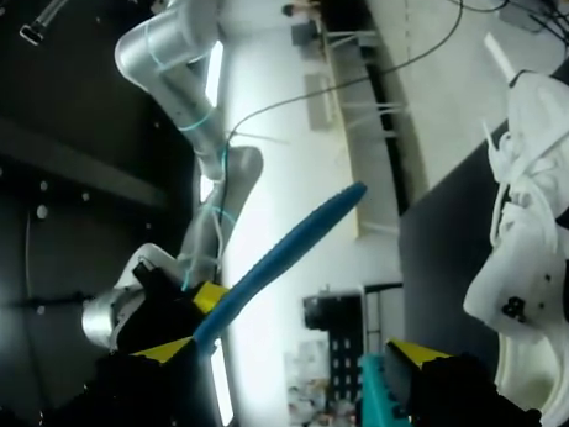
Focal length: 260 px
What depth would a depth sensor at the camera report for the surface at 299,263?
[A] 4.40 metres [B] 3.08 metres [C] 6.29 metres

[B] 3.08 metres

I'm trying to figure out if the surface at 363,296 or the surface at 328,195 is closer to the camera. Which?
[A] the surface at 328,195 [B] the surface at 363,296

[B] the surface at 363,296

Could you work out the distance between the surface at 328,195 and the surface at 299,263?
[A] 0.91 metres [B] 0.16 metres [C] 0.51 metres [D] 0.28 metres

[A] 0.91 metres

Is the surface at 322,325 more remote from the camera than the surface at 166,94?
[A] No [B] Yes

[B] Yes

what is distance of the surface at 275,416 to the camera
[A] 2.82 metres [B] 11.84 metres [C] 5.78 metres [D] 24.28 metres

[A] 2.82 metres

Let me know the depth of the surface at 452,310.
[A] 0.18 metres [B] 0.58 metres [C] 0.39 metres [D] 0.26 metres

[C] 0.39 metres

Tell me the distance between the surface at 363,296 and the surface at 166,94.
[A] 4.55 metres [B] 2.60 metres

[B] 2.60 metres

